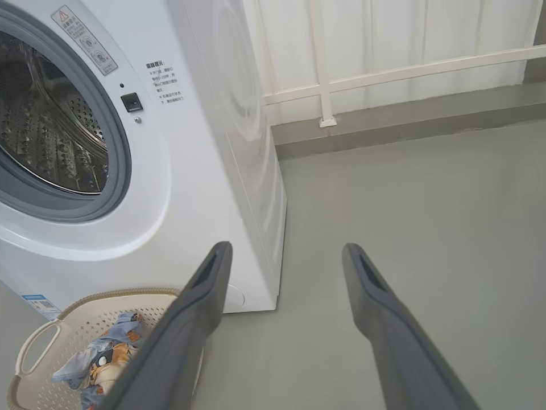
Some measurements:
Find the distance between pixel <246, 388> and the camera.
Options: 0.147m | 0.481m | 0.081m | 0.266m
0.481m

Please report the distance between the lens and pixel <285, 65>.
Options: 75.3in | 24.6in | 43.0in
43.0in

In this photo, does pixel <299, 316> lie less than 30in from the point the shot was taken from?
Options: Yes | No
Yes

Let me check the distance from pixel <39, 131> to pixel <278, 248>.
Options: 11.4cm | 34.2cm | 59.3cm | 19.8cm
59.3cm

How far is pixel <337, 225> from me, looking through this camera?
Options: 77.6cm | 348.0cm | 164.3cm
77.6cm

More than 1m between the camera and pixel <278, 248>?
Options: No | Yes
No

